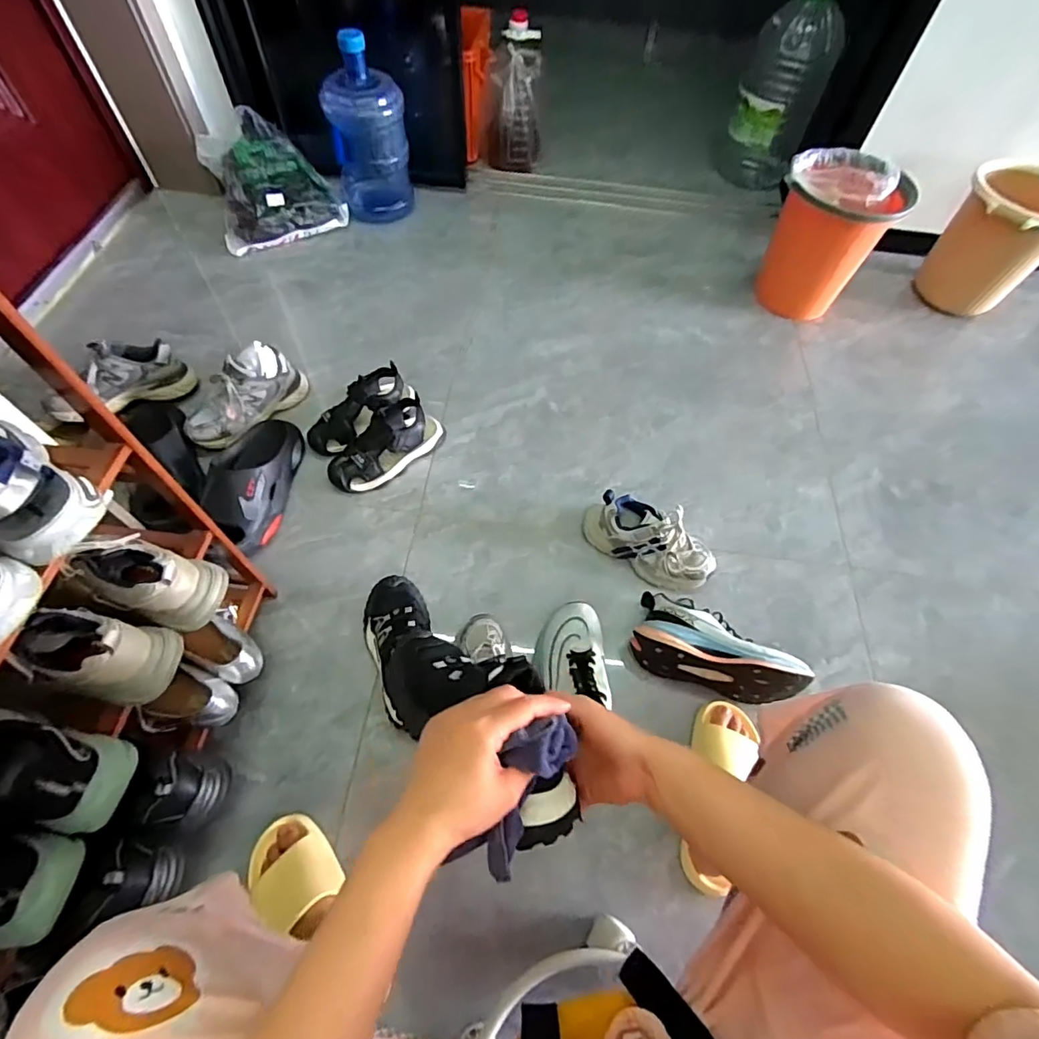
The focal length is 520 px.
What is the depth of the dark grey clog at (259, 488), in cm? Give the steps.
Edge pixels: (289, 422), (245, 555)
Actual size parallel to the image plane ≈ 26.3 cm
Size in the image = √((289 − 245)² + (555 − 422)²) = 140 px
Distance from the camera = focal length × actual size / size in the image = 520 × 26.3 / 140 = 97.7 cm
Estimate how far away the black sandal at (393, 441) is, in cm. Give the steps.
Edge pixels: (334, 487), (424, 409)
Actual size parallel to the image plane ≈ 23.3 cm
Size in the image = √((424 − 334)² + (487 − 409)²) = 119 px
Distance from the camera = focal length × actual size / size in the image = 520 × 23.3 / 119 = 101.8 cm
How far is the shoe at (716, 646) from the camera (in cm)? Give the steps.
Edge pixels: (637, 625), (811, 684)
Actual size parallel to the image plane ≈ 29.6 cm
Size in the image = √((811 − 637)² + (684 − 625)²) = 184 px
Distance from the camera = focal length × actual size / size in the image = 520 × 29.6 / 184 = 83.7 cm
